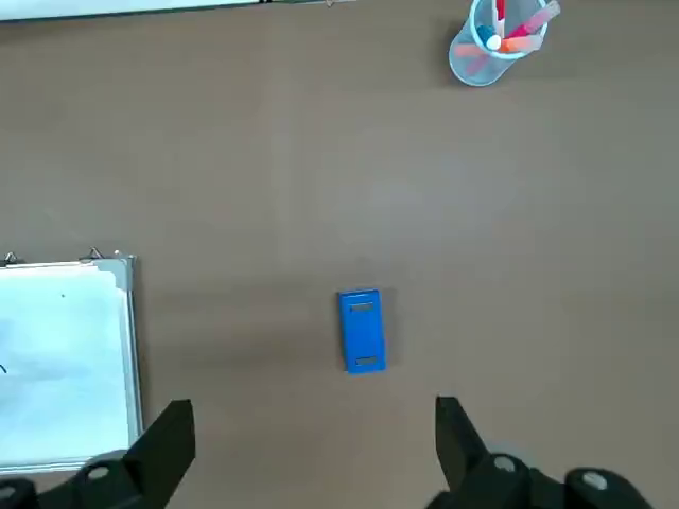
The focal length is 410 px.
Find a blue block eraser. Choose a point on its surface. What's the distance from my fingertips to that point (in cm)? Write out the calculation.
Where the fingertips would meet: at (318, 400), depth ≈ 15.6 cm
Blue block eraser: at (359, 304), depth ≈ 53.9 cm
Ahead = object depth - fingertip depth = 53.9 - 15.6 = 38.3 cm
Right of the fingertips ≈ 3.2 cm
Down from the fingertips ≈ 0.9 cm
Total distance = sqrt(ahead^2 + right^2 + down^2) = sqrt(38.3^2 + 3.2^2 + 0.9^2) = 38.4 cm
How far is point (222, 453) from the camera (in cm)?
58.5
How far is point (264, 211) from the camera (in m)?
0.567
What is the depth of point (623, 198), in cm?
56.3
